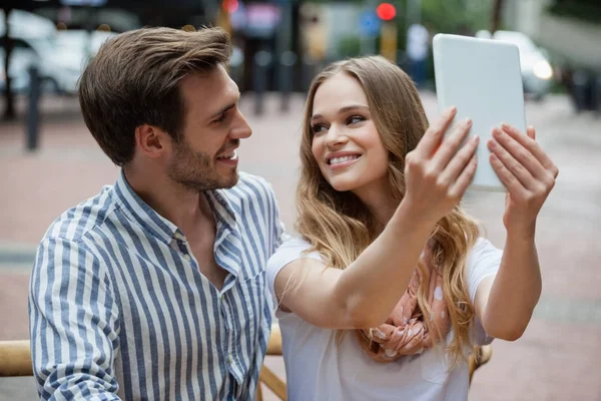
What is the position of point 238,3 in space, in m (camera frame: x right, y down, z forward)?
(-2.13, -6.82, 30.36)

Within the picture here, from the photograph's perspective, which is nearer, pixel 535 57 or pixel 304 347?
pixel 304 347

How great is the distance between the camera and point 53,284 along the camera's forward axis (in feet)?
6.57

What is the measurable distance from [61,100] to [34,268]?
23.6 m

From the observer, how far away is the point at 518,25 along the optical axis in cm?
3547

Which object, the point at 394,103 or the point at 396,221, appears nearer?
the point at 396,221

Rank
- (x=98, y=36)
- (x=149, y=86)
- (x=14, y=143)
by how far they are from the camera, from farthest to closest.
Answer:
(x=98, y=36)
(x=14, y=143)
(x=149, y=86)

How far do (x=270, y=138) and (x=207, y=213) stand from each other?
12612mm

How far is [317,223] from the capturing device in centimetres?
243

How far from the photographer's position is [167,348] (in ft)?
7.19

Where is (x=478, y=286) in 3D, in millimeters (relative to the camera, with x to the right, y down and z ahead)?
(453, 218, 2234)

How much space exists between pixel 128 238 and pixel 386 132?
0.72 m

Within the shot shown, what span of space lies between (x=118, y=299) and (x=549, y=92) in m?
33.5

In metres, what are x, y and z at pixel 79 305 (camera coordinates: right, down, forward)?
(-0.50, 0.24, 1.99)

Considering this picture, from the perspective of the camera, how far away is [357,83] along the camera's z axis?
2.37m

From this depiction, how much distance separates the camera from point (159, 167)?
92.6 inches

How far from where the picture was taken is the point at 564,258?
7.32 meters

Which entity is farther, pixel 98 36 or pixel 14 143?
pixel 98 36

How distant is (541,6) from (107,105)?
84.9 ft

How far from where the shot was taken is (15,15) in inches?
1018

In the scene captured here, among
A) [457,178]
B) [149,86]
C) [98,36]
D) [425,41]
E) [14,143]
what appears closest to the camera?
[457,178]

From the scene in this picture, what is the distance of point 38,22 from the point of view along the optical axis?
1017 inches

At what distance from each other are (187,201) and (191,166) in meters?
0.11
